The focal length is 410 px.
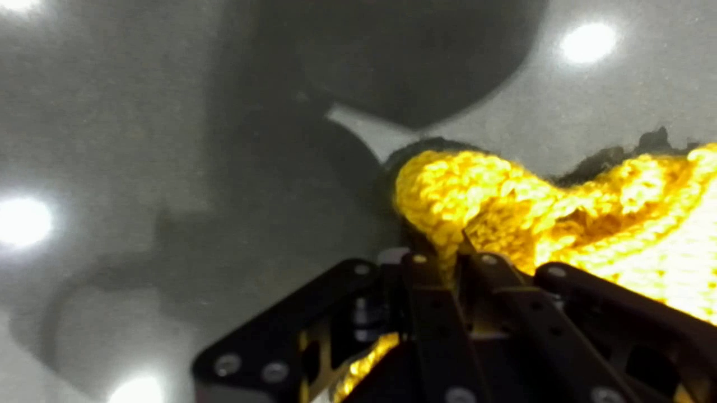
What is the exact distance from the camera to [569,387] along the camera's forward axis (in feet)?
0.236

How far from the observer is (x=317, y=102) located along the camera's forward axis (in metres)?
0.163

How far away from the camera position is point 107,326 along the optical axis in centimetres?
16.7

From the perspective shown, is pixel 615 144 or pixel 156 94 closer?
pixel 156 94

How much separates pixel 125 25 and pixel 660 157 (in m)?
0.226

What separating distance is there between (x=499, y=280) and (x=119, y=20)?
15.9 cm

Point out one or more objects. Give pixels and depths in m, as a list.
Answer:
- cloth [454,178]: 0.154 m

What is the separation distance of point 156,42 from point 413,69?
9.8 cm

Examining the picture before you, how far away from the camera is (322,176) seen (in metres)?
0.168

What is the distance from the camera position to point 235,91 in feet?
0.521

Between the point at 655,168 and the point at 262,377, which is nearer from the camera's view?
the point at 262,377

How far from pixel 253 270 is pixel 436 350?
0.351 ft

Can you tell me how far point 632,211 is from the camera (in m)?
0.157

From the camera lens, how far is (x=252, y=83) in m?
0.159

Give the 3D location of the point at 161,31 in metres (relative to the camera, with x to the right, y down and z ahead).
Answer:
(-0.073, -0.064, 0.152)

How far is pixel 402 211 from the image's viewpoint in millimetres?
165

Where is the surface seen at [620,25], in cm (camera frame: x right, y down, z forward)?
(10.9, -7.4, 17.1)

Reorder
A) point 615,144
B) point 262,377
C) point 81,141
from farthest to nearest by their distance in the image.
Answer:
point 615,144, point 81,141, point 262,377
